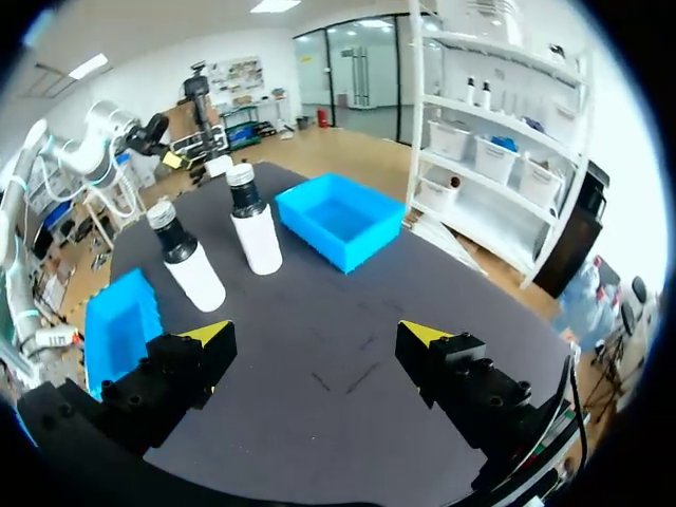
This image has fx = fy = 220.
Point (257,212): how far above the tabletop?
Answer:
13.0 centimetres
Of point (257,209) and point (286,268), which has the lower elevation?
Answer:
Point (286,268)
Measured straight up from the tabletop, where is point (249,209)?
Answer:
13.6 centimetres
